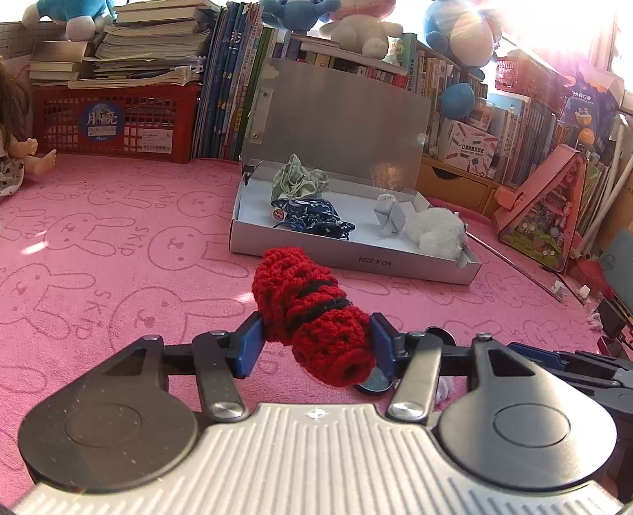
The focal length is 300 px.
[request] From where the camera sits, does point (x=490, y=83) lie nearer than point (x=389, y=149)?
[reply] no
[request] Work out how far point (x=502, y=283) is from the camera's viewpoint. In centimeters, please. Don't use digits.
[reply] thirty-nine centimetres
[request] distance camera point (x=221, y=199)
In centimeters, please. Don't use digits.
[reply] thirty-nine centimetres
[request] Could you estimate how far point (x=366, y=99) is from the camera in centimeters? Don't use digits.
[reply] forty-nine centimetres
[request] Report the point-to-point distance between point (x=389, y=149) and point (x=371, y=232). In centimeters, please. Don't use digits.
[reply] twenty centimetres
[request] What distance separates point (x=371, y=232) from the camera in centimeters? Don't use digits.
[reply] forty-one centimetres
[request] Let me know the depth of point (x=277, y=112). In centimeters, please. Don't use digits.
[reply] forty-seven centimetres
